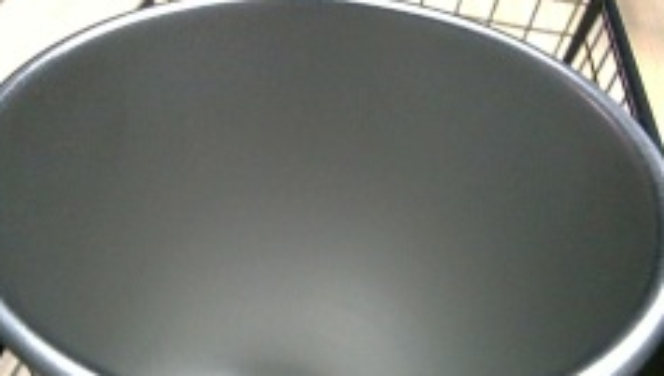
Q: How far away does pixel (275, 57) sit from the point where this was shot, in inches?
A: 3.7
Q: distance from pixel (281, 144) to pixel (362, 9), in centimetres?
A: 2.6
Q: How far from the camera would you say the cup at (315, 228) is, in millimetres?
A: 112
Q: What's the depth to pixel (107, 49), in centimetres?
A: 8.0
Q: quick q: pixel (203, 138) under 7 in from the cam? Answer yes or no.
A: yes
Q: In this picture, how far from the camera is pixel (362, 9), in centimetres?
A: 9.0
